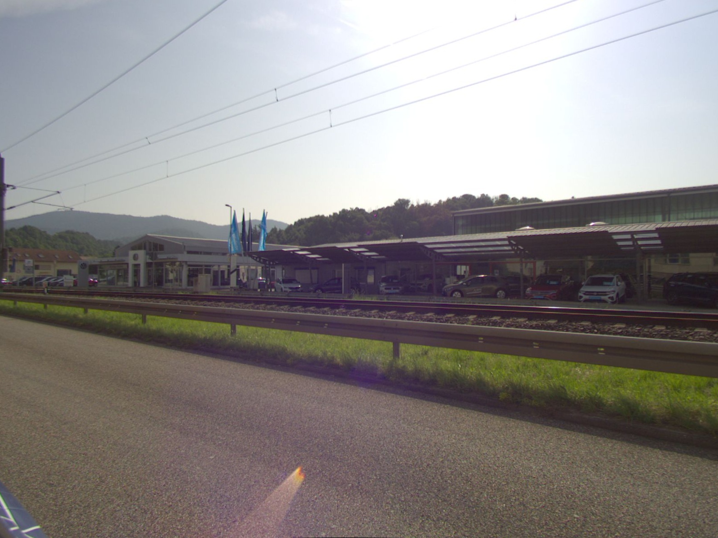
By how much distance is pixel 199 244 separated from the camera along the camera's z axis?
59572 mm

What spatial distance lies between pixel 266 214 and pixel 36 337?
115ft

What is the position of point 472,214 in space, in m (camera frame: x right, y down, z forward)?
(11.51, -5.42, 45.54)

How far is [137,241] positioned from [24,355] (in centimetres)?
5511

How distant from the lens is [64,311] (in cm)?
1594

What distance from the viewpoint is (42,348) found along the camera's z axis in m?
9.11

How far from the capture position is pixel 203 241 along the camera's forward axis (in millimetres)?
63766

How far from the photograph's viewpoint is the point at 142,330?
10426mm

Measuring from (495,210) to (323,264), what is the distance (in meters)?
17.7

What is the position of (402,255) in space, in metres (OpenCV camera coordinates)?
(3.20, -0.99, 33.26)

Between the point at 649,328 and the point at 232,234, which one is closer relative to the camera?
the point at 649,328

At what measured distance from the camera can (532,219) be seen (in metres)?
42.0

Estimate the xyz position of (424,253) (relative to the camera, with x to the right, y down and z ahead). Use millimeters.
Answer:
(4401, -1020, 30109)

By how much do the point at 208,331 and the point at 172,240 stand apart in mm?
53219

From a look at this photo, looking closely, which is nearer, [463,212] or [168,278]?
[463,212]

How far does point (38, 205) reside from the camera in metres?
31.5

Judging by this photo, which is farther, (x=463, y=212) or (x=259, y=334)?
(x=463, y=212)

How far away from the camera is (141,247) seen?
59.4 m

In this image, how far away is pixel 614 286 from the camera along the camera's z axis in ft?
75.6

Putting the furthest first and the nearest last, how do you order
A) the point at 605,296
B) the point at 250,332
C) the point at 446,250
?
the point at 446,250 → the point at 605,296 → the point at 250,332

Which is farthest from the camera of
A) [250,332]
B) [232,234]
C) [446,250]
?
[232,234]

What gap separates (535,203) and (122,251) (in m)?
52.8

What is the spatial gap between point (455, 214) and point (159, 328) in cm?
3966
